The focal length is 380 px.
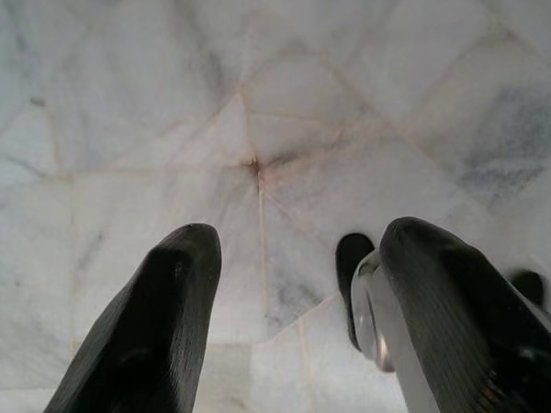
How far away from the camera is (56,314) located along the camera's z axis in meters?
0.722

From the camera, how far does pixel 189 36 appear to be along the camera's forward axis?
719mm

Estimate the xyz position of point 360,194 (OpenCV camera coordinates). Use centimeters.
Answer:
(14.9, -2.1, 65.6)

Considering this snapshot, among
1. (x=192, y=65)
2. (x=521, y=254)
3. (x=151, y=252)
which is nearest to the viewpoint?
(x=151, y=252)

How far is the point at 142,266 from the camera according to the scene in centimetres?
7.3

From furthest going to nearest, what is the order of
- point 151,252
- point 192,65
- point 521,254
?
point 192,65
point 521,254
point 151,252

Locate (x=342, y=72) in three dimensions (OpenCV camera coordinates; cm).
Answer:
(12.1, -24.1, 67.3)

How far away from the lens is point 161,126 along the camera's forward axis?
0.711 metres

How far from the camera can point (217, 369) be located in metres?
0.671

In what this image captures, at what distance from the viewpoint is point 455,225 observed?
637mm

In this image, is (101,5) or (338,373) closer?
(338,373)

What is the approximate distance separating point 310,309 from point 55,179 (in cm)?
55.6

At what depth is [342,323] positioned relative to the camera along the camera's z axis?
647 millimetres

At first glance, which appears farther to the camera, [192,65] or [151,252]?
[192,65]

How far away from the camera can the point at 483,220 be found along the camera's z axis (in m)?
0.633

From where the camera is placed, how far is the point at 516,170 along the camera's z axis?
2.074 ft

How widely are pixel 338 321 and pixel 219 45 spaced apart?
0.550m

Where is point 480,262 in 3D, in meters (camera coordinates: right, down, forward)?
(0.040, 0.011, 0.072)

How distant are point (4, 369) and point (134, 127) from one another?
541mm

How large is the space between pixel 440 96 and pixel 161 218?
54.6 centimetres

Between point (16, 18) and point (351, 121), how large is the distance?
78.0cm

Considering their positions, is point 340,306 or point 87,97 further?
point 87,97

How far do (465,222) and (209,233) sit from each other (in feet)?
2.092
